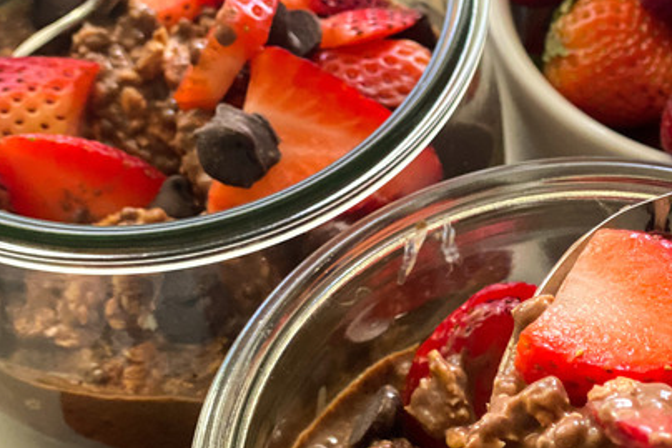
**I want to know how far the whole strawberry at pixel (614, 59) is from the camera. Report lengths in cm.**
~32.3 cm

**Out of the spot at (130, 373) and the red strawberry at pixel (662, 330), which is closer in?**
The red strawberry at pixel (662, 330)

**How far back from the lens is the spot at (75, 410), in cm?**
~30.0 cm

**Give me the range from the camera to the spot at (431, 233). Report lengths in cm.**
~28.6 cm

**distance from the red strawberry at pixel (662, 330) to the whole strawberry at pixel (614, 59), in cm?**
~8.3 cm

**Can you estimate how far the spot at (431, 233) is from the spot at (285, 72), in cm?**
~3.9 cm

